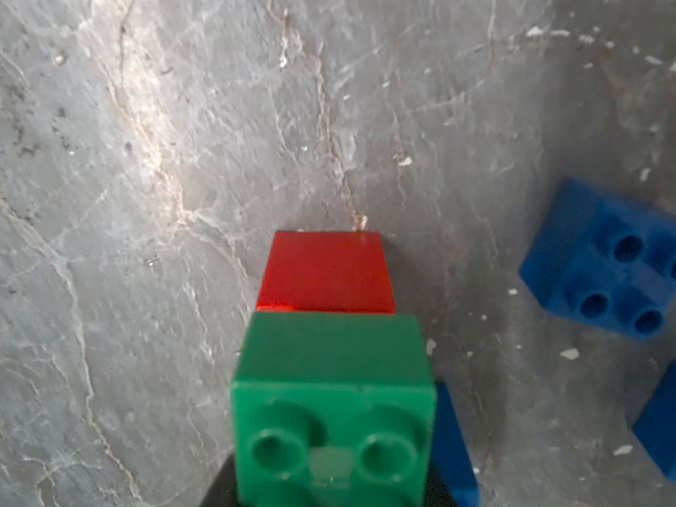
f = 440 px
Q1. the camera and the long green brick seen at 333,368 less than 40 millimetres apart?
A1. nope

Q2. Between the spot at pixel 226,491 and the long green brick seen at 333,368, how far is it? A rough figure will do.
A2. 24 millimetres

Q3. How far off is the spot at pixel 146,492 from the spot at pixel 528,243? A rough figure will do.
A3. 168 millimetres

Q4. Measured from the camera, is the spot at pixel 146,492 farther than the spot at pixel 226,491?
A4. yep

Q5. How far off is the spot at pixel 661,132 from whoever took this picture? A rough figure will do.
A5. 121 millimetres

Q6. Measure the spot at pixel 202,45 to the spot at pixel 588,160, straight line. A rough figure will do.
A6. 110 millimetres

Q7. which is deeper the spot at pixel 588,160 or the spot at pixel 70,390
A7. the spot at pixel 70,390

